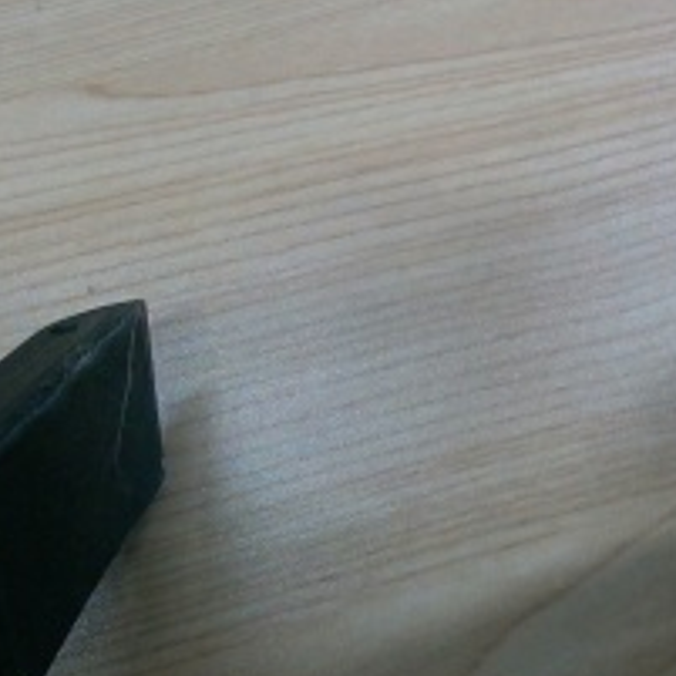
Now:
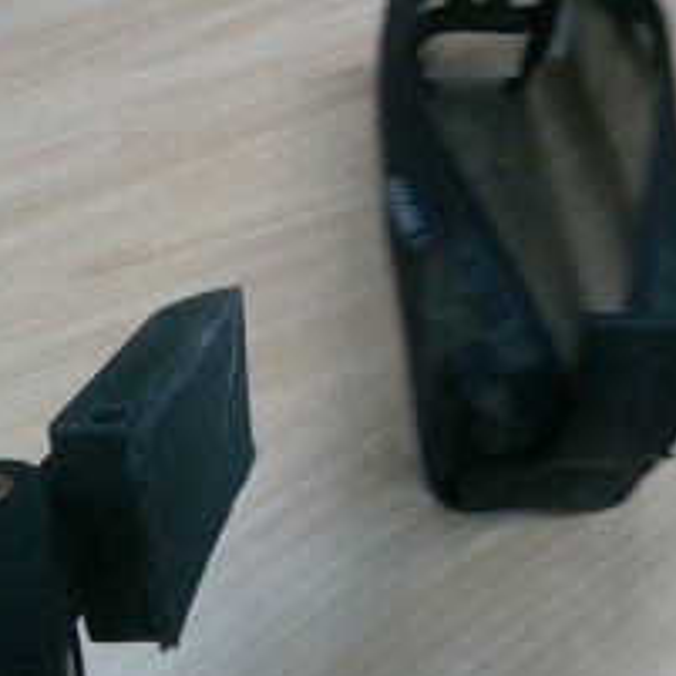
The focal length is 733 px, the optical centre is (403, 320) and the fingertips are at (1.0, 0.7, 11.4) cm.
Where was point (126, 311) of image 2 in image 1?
[648, 64]
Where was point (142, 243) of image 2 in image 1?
out of view
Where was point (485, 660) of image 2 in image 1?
out of view
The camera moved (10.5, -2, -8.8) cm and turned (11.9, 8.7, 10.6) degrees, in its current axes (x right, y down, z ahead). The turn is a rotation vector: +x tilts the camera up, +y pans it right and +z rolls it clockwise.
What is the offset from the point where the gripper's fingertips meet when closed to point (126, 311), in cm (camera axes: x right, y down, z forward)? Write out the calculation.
Same point in image 1: (648, 64)
Lens distortion: small
Corrected for the turn = (648, 64) rotated by (-11.9, -8.7, -10.6) degrees = (487, 203)
Disparity in x = 487 - 126 = 361 px
Pixels from centre = 487 - 403 = 84 px
Depth = (focal length · move right - pixels from centre · move ahead) / disparity = (733 · 10.5 - 84 · (-8.8)) / 361 = (7696.5 - (-739.2)) / 361 = 8435.7 / 361 = 23.4 cm
Right of the camera = (x - centre x) · depth / focal length = (126 - 403) · 23.4 / 733 = -8.8 cm
Down from the camera = (y - centre y) · depth / focal length = (311 - 320) · 23.4 / 733 = -0.3 cm
From the fingertips = (right, down, depth) - fingertips = (-8.8, -0.3, 23.4) - (1.0, 0.7, 11.4) = (-9.8, -1.0, 12.0) cm
Would closing now pinch that exact spot? no
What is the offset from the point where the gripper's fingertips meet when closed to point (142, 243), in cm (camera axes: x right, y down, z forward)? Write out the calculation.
Same point in image 1: out of view, so can't triangulate
Depth by eye ≈ 24.9 cm
Right of the camera = (x - centre x) · depth / focal length = (142 - 403) · 24.9 / 733 = -8.9 cm
Down from the camera = (y - centre y) · depth / focal length = (243 - 320) · 24.9 / 733 = -2.6 cm
From the fingertips = (right, down, depth) - fingertips = (-8.9, -2.6, 24.9) - (1.0, 0.7, 11.4) = (-9.9, -3.3, 13.5) cm
Would closing now pinch that exact spot? no
